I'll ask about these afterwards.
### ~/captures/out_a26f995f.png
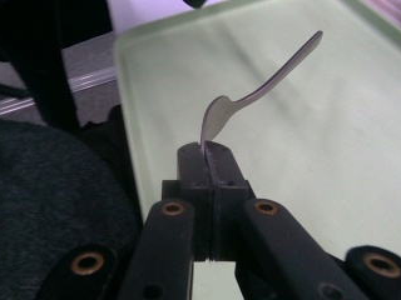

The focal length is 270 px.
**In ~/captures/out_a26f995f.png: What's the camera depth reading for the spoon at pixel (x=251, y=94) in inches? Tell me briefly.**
About 9.9 inches.

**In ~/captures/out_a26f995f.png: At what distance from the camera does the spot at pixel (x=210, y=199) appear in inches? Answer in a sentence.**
The spot at pixel (x=210, y=199) sits about 3.3 inches away.

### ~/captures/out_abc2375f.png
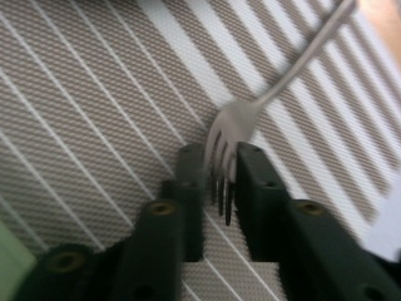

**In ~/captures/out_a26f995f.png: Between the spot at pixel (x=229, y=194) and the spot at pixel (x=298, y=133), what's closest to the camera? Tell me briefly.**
Should be the spot at pixel (x=229, y=194).

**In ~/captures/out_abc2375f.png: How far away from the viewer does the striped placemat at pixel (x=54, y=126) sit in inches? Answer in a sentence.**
It's roughly 3.7 inches from the lens.

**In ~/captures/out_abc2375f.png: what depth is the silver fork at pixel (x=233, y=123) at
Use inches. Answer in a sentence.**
It's roughly 4.4 inches from the lens.

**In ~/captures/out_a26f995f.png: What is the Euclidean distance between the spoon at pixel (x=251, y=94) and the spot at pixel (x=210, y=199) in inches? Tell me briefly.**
Around 7.3 inches.

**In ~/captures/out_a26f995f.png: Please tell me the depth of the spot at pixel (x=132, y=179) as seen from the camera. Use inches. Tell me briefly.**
Roughly 10.8 inches.

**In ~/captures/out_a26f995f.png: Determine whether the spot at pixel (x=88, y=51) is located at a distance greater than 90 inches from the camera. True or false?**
false

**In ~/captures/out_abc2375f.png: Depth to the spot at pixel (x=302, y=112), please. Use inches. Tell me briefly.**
Roughly 5.9 inches.

